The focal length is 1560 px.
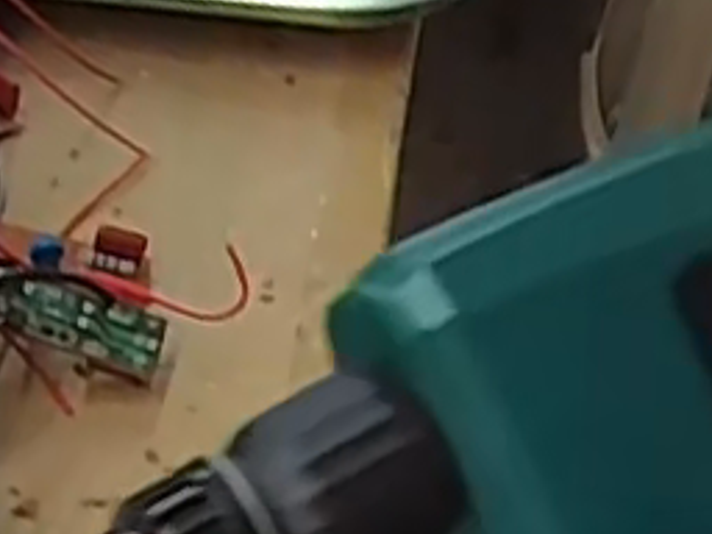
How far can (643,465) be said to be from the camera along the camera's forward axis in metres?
0.178

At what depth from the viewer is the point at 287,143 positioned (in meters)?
0.403

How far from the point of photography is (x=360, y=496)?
0.536 feet

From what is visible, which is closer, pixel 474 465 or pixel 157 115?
pixel 474 465

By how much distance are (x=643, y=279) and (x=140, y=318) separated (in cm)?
16.5

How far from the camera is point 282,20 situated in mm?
415

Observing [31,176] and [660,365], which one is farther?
[31,176]

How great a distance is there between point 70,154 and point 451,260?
0.751 feet

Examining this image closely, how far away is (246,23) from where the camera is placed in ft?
1.363

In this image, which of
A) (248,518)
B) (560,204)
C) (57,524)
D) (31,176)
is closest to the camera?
(248,518)

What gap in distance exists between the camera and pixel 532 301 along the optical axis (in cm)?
17.4

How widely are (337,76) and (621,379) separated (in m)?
0.252

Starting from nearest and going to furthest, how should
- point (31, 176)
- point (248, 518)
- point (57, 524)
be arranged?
point (248, 518)
point (57, 524)
point (31, 176)

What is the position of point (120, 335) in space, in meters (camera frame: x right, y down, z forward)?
(-0.048, 0.014, 0.322)

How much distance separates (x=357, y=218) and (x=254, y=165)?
0.034m

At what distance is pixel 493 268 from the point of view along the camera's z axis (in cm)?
17.5

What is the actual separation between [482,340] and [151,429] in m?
0.156

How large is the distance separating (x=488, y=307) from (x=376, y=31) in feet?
0.825

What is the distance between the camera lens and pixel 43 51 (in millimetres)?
388

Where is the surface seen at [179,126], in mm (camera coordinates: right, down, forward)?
(-44, -35, 395)

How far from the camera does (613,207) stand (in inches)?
7.17

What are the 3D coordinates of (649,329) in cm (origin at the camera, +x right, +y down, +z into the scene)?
(3.4, 0.7, 18.0)

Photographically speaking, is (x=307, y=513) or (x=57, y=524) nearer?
(x=307, y=513)
